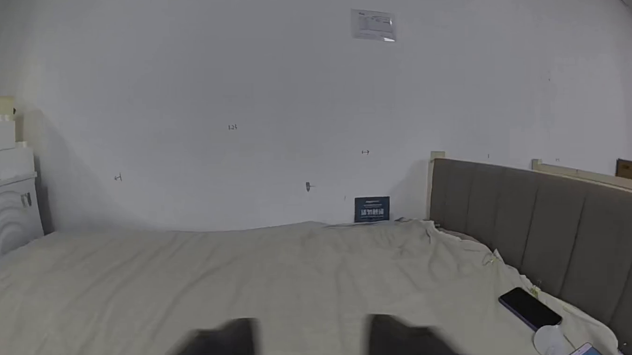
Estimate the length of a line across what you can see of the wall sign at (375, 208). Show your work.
Actual size ≈ 17.1 cm
Edge pixels: (355, 210), (389, 208)
Apparent size = sqrt((389 - 355)^2 + (210 - 208)^2) = 34 px
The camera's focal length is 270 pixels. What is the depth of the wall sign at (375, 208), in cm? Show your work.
Depth = focal length * actual size / apparent size = 270 * 17.1 / 34 = 135.8 cm
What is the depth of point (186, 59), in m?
1.05
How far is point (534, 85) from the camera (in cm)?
120.5
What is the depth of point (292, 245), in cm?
94.7
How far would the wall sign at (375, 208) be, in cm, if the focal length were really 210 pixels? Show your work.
Depth = focal length * actual size / apparent size = 210 * 17.1 / 34 = 105.6 cm
